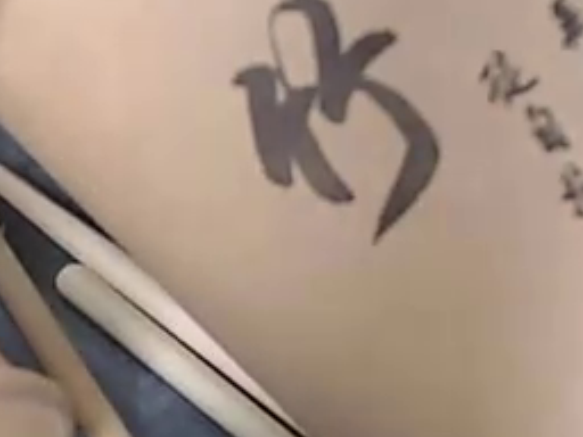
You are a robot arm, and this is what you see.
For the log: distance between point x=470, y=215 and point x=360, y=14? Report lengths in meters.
Around 0.019 meters
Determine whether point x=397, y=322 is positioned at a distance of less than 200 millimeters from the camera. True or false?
True
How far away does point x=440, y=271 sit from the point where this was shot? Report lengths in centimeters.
Around 9.2 centimeters
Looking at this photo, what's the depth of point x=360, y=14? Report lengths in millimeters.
Around 87 millimeters
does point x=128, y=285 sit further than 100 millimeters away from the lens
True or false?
True
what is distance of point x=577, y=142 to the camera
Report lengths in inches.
Around 3.6 inches
